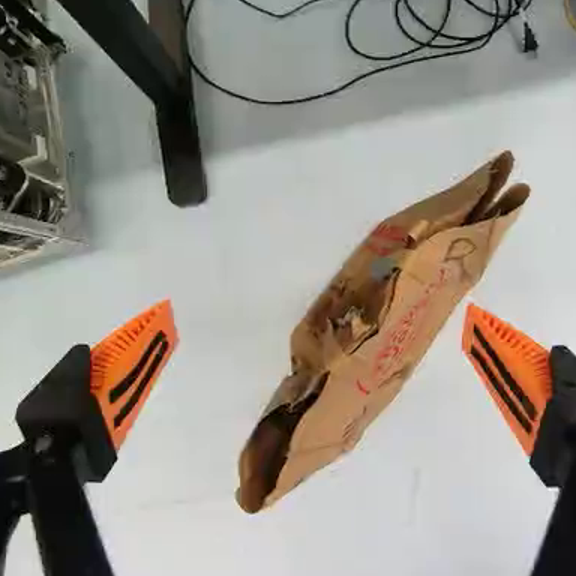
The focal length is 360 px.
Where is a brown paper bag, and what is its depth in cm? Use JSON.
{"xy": [363, 335], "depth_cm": 32.2}
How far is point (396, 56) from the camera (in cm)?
72.8
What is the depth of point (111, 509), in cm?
60.4
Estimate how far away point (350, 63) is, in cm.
73.3
